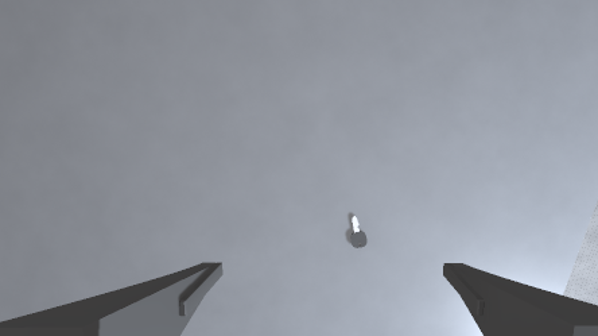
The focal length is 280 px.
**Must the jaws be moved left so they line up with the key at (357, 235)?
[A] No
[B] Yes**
[A] No

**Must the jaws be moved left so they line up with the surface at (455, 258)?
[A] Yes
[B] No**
[B] No

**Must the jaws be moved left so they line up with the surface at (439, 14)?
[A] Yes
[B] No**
[B] No

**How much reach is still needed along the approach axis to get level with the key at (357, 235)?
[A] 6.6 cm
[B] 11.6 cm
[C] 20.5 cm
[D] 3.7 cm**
[C] 20.5 cm

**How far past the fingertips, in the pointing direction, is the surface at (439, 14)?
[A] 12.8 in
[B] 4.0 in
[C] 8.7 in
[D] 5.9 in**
[C] 8.7 in

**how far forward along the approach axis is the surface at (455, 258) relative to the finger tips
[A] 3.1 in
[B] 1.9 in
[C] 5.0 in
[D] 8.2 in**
[D] 8.2 in

